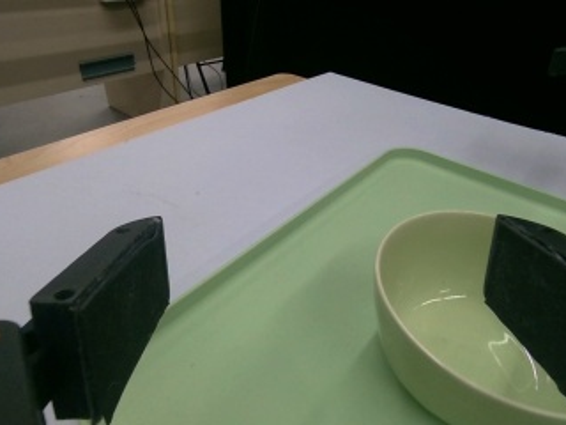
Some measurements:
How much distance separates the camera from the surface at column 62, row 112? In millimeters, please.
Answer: The camera sees the surface at column 62, row 112 at a depth of 1785 millimeters.
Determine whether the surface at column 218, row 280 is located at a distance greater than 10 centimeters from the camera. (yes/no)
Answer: yes
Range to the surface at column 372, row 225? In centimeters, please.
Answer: The camera is separated from the surface at column 372, row 225 by 31.3 centimeters.
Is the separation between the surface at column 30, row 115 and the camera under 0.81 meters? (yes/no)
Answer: no
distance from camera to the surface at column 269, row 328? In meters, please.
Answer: The distance from the camera to the surface at column 269, row 328 is 0.225 meters.
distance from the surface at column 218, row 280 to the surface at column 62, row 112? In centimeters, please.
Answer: Taking depth into account, the surface at column 218, row 280 and the surface at column 62, row 112 are 190.2 centimeters apart.
